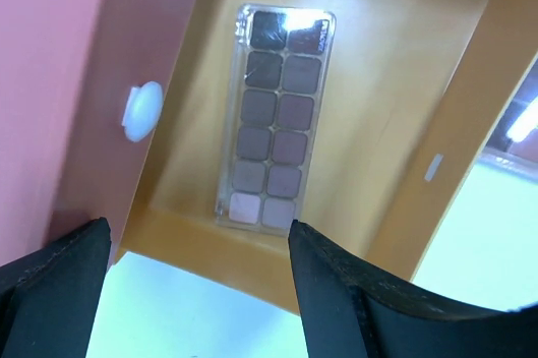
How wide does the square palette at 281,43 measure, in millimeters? 53 mm
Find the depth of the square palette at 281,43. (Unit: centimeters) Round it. 23 cm
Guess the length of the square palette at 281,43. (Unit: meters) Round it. 0.14 m
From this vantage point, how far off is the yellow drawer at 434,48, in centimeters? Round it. 21 cm
